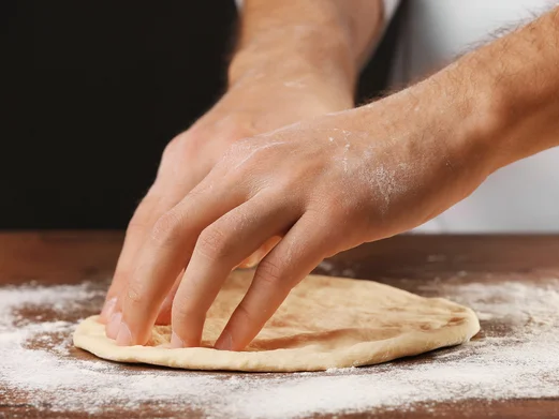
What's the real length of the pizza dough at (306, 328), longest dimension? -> 7 inches.
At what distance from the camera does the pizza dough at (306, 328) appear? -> 21 inches.
